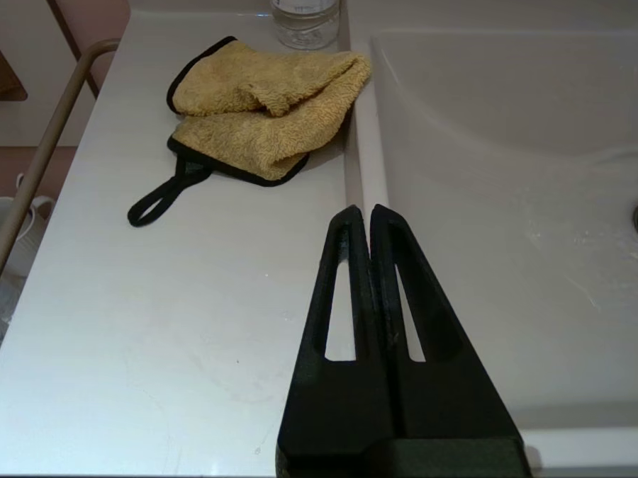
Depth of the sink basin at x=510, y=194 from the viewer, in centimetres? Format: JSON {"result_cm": 42.4}
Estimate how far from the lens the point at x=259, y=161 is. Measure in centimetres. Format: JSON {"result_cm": 32.7}
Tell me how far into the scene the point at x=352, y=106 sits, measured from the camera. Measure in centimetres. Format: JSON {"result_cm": 31.5}
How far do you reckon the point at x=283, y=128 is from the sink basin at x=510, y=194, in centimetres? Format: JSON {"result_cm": 23.1}
